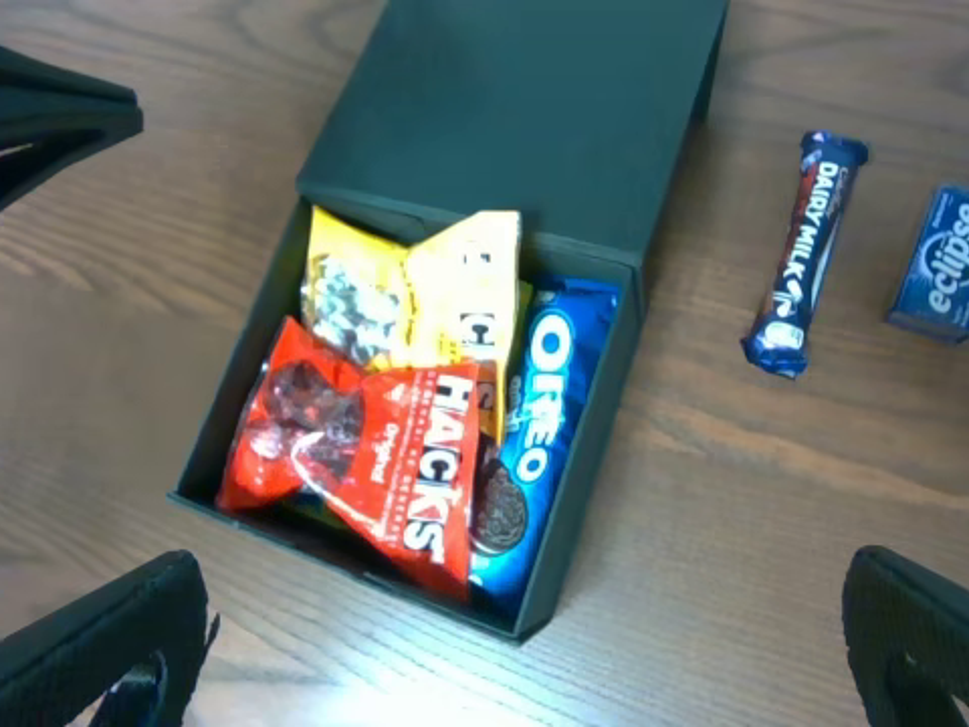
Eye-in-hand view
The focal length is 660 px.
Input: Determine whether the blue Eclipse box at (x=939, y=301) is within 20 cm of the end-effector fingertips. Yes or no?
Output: No
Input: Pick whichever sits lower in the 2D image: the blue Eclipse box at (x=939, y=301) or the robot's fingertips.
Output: The robot's fingertips
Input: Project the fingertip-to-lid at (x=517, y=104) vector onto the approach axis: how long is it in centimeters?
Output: 30.7 cm
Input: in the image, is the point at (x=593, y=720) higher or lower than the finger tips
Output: Lower
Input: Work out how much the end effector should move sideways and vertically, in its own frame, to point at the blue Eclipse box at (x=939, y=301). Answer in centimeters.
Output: Right: 21.6 cm and down: 4.0 cm
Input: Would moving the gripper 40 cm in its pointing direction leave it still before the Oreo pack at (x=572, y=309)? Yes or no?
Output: No
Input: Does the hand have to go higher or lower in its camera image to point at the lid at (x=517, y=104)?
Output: Up
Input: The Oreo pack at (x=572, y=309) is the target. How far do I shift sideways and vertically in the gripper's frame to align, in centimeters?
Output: Right: 2.8 cm and down: 4.5 cm
